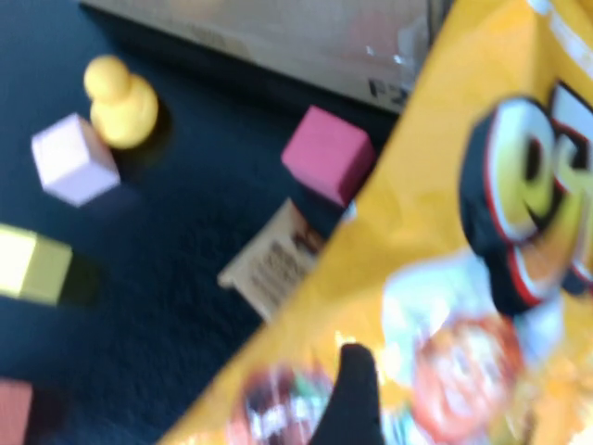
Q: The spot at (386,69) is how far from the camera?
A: The depth of the spot at (386,69) is 302 millimeters.
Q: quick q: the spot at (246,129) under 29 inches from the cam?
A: yep
